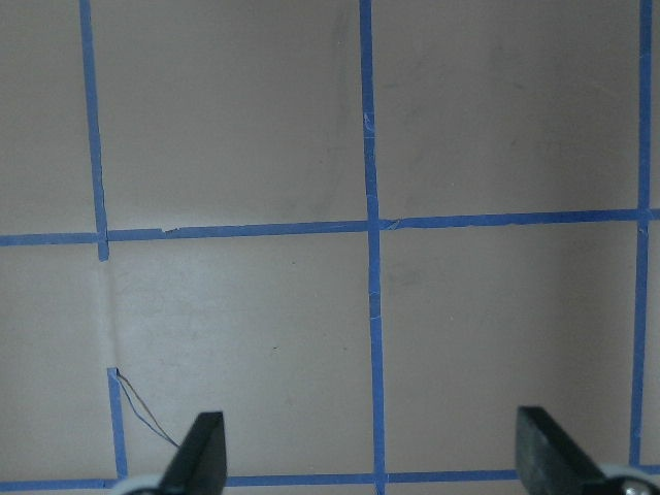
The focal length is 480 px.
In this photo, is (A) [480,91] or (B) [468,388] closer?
(A) [480,91]

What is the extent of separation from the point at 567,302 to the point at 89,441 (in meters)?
0.464

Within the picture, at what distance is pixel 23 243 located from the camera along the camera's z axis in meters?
0.437

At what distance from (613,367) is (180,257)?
0.406 m

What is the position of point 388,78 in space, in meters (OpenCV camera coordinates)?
(0.048, -0.146, 0.414)

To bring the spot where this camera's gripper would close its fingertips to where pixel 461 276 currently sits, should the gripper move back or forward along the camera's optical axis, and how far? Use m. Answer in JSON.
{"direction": "forward", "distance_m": 0.271}

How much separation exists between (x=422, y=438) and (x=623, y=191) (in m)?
0.286

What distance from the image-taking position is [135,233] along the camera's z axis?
1.423 feet

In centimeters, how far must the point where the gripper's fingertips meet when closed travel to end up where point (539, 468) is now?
5.4

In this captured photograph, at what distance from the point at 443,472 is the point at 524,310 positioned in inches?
6.70

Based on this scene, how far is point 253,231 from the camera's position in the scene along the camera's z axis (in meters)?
0.431

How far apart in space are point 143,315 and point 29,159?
6.81 inches

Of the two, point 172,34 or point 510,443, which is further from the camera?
point 510,443

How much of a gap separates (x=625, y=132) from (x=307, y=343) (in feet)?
1.100

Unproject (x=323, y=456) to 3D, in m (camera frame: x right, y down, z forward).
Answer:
(-0.008, 0.197, 0.452)

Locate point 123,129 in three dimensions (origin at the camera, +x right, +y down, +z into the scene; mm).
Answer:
(-185, -105, 424)

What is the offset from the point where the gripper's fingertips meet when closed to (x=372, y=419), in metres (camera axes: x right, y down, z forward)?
(0.026, 0.102, 0.287)

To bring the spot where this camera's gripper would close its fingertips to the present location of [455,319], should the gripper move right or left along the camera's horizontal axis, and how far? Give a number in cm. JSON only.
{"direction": "right", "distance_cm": 10.0}

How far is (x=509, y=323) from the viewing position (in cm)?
43.4

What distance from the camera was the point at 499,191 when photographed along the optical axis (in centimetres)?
42.2

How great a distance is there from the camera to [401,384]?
442mm

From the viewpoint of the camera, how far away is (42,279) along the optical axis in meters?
0.441

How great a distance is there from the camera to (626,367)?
43.6 cm

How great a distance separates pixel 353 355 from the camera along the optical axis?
441mm

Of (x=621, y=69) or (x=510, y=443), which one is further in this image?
(x=510, y=443)
